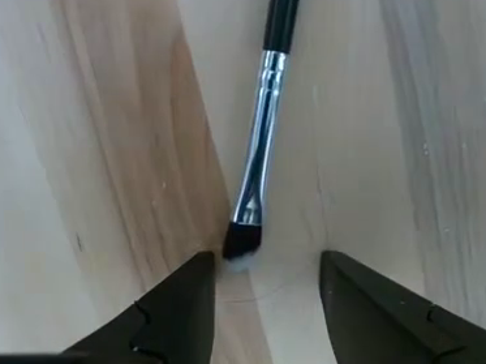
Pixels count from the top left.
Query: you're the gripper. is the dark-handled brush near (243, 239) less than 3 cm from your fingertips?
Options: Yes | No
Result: Yes
